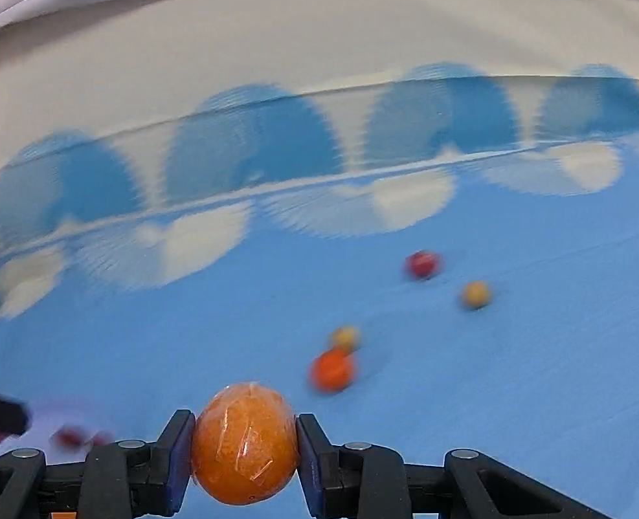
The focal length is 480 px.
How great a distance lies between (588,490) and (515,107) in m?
0.615

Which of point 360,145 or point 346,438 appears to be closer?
point 346,438

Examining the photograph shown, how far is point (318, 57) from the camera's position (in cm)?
67.4

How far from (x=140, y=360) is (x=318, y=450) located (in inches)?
17.51

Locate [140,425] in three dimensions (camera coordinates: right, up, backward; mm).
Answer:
(-168, -157, -417)

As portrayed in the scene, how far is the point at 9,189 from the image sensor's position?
2.147ft

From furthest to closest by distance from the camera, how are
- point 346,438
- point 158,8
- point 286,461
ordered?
point 158,8 → point 346,438 → point 286,461

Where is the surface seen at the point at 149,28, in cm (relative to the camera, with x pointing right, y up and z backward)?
(-23.5, 34.7, -62.3)

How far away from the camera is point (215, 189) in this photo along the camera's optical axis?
2.380 feet

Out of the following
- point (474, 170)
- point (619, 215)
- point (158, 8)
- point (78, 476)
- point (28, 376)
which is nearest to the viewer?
point (78, 476)

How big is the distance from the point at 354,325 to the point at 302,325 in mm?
56

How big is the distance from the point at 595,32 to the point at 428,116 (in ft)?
1.230

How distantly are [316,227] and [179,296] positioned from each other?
0.204 m

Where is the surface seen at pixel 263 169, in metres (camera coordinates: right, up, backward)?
(-0.082, 0.137, -0.725)

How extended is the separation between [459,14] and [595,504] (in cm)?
67.4

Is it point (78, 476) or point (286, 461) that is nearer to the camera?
point (78, 476)

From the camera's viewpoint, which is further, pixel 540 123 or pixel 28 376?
pixel 540 123

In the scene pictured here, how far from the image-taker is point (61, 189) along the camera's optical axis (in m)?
0.678

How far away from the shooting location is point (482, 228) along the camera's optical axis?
587 mm

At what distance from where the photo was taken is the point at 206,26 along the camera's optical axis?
0.636 m

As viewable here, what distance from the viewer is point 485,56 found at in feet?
2.271

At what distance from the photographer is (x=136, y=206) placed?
0.715 m

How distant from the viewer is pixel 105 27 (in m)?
0.610
